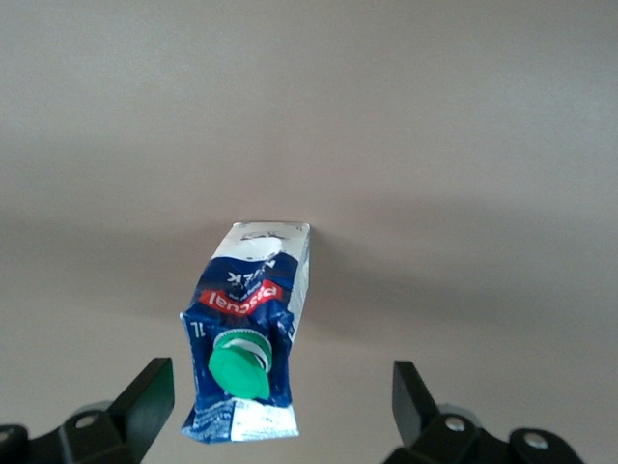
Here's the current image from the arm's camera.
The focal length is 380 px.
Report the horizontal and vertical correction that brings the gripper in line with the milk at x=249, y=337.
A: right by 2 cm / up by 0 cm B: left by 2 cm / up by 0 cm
B
